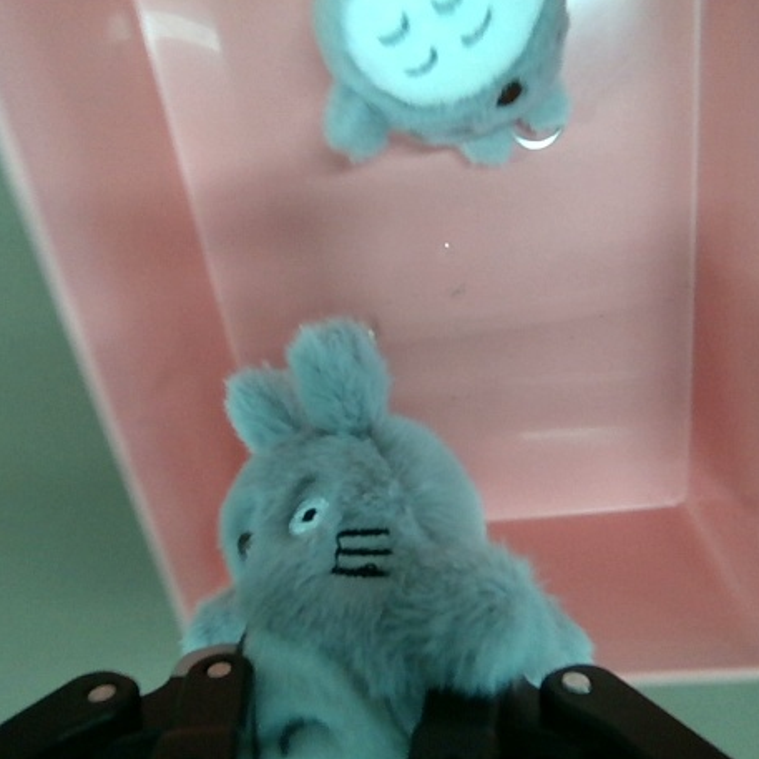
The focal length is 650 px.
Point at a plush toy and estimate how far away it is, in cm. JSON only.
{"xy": [449, 60], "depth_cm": 19.5}
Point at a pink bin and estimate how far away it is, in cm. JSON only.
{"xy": [607, 313], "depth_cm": 29.3}
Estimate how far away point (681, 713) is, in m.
0.40
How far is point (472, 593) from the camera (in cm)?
11.1
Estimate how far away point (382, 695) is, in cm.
10.6
